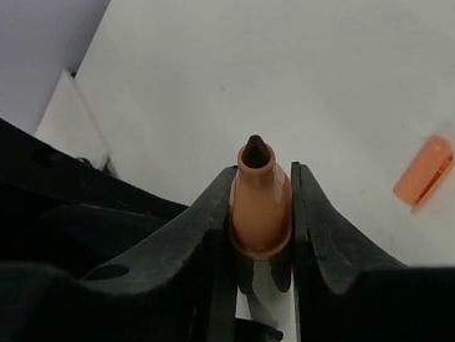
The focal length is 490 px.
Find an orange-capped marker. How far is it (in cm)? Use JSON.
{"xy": [433, 162], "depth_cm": 27.0}
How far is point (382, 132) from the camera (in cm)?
31.0
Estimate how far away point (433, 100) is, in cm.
29.1
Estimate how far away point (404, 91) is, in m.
0.304
